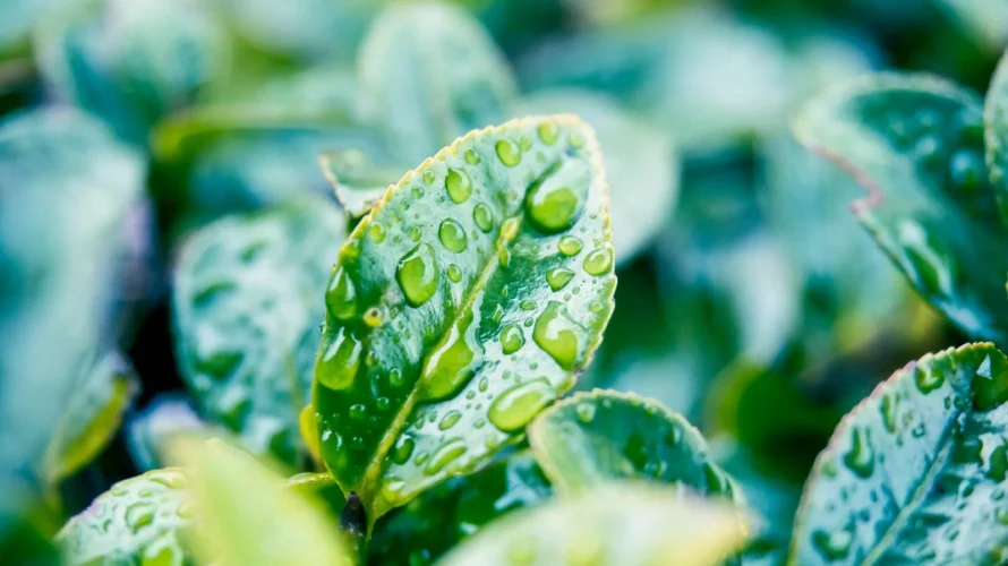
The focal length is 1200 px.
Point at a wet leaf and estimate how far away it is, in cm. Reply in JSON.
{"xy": [463, 306], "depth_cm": 8.2}
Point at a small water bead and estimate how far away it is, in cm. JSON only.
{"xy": [520, 404], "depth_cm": 8.0}
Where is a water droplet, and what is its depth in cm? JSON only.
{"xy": [558, 197], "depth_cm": 8.3}
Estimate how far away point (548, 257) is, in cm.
8.2
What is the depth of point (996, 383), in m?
0.083
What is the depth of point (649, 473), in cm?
8.2
